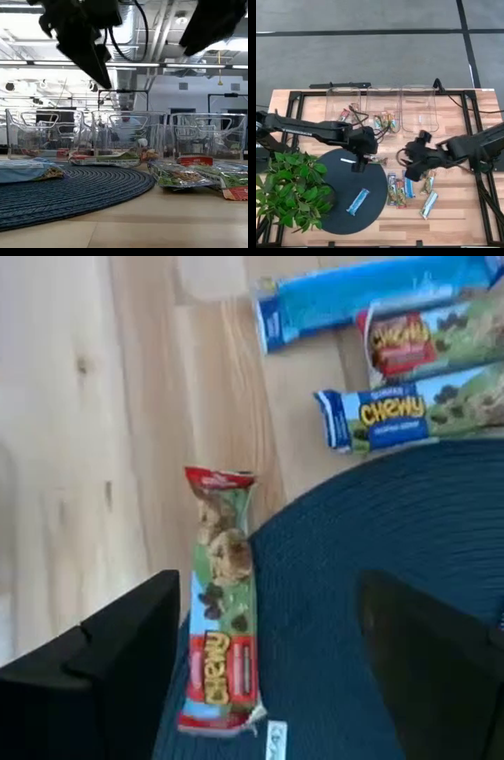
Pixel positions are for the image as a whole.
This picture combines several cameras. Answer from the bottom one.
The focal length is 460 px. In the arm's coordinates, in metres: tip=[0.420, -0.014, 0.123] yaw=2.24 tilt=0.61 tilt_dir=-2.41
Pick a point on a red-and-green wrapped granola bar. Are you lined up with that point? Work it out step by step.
Red-and-green wrapped granola bar: at (225, 599)
Where the gripper would land if lowered vertically: (262, 614)
Error right in the image ≈ -0.018 m
Error up in the image ≈ 0.006 m
Image right, in the arm's axes = (cos(yaw), sin(yaw)) = (cos(2.24), sin(2.24)) = (-0.620, 0.784)
Image up, in the arm's axes = (-sin(yaw), cos(yaw)) = (-0.784, -0.620)
Move = error right × image right + error up × image up = -0.018 × (-0.620, 0.784) + 0.006 × (-0.784, -0.620) = (0.006, -0.018) m
Target = tip + move = (0.420, -0.014) + (0.006, -0.018) = (0.426, -0.032) m
Distance to move = √(0.006² + (-0.018)²) = 0.019 m
Lined up (within 0.02 m)? 0.019 < 0.02, so yes
